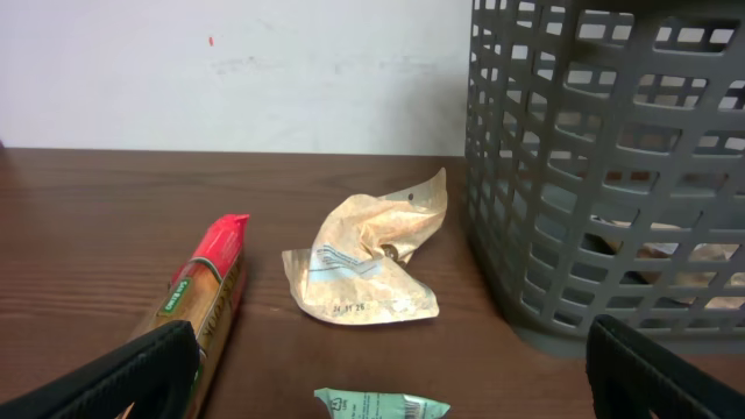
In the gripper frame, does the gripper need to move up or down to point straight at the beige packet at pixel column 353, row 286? Go down.
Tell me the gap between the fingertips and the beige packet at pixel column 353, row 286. That's about 0.208 metres.
